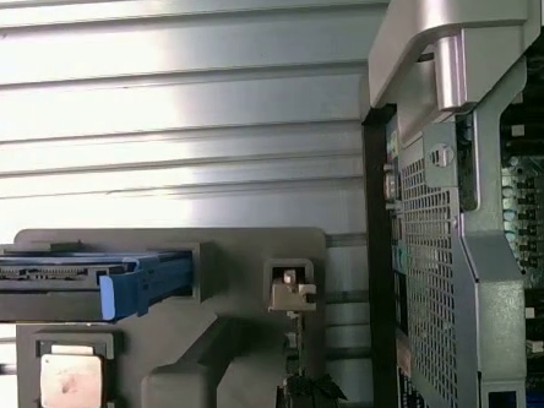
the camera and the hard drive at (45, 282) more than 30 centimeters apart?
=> no
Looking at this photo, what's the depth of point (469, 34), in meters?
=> 0.17 meters
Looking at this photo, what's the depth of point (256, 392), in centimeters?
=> 33 centimeters
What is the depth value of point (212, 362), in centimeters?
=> 23 centimeters
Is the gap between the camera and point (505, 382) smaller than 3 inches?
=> no
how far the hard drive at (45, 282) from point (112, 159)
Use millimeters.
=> 179 millimeters
